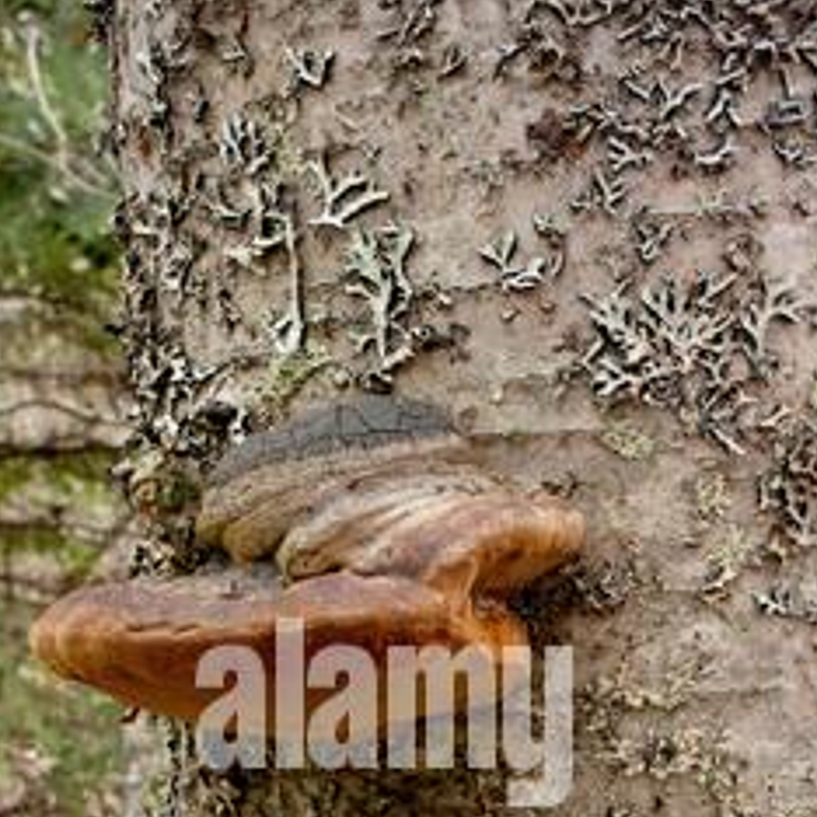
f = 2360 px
camera range to the fungus cap at pixel (x=249, y=616): 668 mm.
